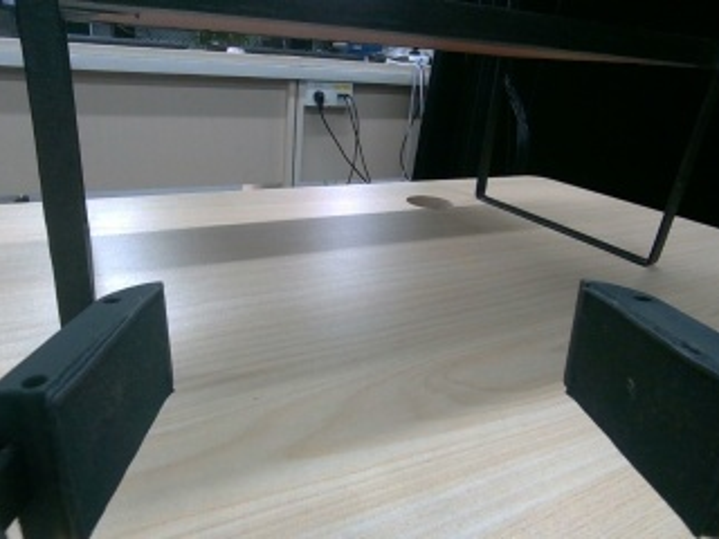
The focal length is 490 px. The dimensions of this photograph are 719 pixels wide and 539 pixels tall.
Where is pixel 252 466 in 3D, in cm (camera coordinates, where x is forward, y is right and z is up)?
(12.5, -2.8, -5.1)

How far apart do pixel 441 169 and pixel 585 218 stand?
1015 millimetres

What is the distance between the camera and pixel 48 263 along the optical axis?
22.1 centimetres

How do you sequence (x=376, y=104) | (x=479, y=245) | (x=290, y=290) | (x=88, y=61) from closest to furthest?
(x=290, y=290) < (x=479, y=245) < (x=88, y=61) < (x=376, y=104)

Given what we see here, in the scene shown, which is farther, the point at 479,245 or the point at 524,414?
the point at 479,245

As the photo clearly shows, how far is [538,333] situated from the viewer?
209 mm

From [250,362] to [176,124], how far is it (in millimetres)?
1229

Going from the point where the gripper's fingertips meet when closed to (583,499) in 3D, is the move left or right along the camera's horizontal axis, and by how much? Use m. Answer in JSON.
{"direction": "right", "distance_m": 0.054}

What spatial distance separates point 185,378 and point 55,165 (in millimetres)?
74

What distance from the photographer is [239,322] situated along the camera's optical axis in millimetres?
191

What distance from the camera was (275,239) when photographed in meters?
0.280

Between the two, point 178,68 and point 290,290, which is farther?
point 178,68

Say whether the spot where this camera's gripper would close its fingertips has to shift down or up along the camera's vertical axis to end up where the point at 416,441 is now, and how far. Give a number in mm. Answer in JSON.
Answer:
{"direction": "down", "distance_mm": 41}

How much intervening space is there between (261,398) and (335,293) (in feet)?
0.270

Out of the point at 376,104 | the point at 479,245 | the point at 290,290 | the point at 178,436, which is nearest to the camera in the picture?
the point at 178,436

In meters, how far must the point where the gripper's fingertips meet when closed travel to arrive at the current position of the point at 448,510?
0.054

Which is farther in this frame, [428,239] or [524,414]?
[428,239]

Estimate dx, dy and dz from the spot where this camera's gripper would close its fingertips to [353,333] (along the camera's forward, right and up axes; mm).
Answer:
(78, -5, -17)

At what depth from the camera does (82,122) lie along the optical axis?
1.133m

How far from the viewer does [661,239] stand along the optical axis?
0.297 m

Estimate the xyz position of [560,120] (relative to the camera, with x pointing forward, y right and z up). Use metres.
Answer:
(1.049, 0.421, 0.314)

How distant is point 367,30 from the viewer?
0.547 ft

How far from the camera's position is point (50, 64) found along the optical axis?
118 millimetres

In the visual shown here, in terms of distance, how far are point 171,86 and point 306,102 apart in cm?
36.8

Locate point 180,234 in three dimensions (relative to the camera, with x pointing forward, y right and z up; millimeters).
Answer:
(272, -102, 20)

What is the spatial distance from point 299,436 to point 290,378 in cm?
2.8

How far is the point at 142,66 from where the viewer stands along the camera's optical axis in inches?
44.50
